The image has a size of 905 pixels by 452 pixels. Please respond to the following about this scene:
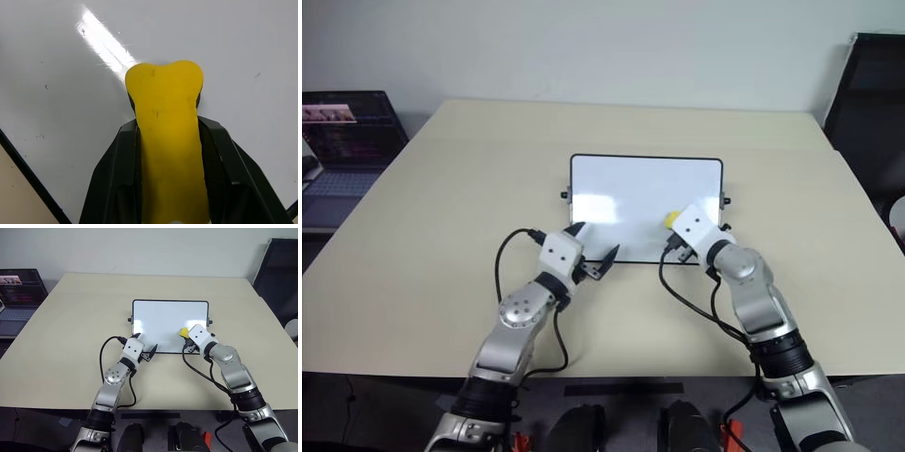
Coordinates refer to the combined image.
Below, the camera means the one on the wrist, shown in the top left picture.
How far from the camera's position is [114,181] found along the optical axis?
63mm

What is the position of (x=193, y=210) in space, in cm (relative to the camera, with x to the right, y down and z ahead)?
(1.6, 3.6, 7.8)

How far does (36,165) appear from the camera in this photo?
0.107 metres

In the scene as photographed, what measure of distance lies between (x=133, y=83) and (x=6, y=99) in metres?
0.074

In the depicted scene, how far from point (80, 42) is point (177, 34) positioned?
57mm

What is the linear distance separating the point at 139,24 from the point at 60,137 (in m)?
0.078

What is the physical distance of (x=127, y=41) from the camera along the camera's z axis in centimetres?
12.1

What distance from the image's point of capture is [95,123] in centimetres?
11.4

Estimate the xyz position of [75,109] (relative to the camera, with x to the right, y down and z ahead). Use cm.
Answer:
(-4.0, -0.1, 11.5)

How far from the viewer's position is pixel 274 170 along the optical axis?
109 millimetres

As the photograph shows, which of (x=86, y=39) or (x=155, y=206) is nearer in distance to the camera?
(x=155, y=206)

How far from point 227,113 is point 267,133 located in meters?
0.023

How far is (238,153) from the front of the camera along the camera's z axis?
0.070m

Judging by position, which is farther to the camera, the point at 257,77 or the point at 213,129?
the point at 257,77

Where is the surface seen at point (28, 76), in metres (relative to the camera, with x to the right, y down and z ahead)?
(-0.068, -0.020, 0.116)

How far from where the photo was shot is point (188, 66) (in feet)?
0.309

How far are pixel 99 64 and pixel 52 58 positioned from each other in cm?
2.8

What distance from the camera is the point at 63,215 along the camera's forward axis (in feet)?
0.338

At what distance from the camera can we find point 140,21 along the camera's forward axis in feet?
0.399

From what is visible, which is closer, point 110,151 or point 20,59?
point 110,151
